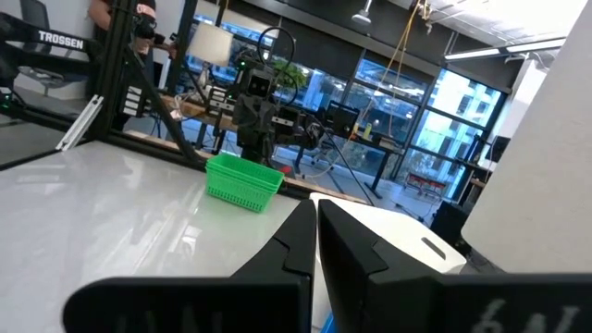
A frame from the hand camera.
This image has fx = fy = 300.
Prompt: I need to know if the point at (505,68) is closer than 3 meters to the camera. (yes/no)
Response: No.

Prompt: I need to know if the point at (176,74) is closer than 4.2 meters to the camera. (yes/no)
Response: Yes.

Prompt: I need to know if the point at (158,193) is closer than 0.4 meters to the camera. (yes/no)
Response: No.

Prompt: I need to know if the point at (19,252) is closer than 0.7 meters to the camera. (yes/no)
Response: Yes.

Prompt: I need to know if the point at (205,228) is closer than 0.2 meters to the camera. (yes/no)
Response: No.

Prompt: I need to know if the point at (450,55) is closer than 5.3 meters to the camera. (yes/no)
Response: Yes.

